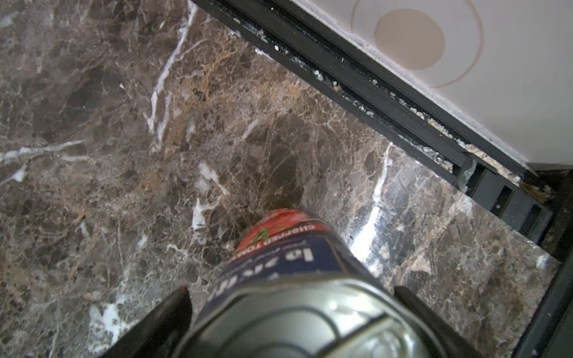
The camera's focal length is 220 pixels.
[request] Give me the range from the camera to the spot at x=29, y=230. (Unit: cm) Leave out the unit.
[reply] 15.6
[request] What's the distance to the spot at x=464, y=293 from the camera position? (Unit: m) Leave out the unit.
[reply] 0.163
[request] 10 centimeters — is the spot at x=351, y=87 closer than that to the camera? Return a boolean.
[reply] false
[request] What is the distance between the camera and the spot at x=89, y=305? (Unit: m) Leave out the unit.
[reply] 0.158
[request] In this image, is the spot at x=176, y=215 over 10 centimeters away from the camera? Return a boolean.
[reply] true
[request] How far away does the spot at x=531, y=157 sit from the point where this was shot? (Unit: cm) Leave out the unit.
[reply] 20.5
